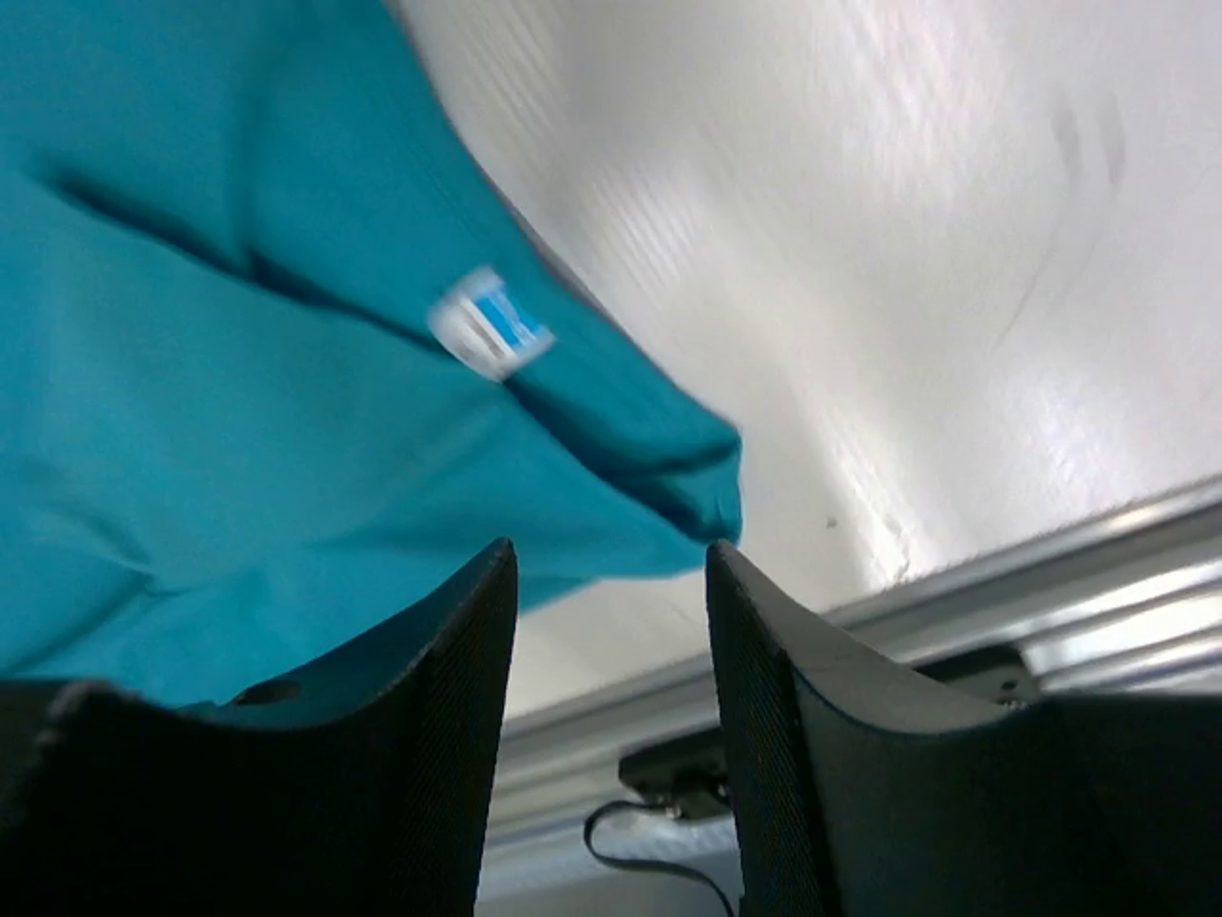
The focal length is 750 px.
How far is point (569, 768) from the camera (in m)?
0.398
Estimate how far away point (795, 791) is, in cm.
7.5
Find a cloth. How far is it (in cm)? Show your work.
Location: (252, 457)
Edges: (12, 351), (638, 351)
Span in the image = 638 − 12 = 626 px
Physical span ≈ 19.1 cm
Depth = focal length × physical span ÷ span in the image = 750 × 19.1 ÷ 626 = 22.9 cm
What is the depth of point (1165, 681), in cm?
31.1
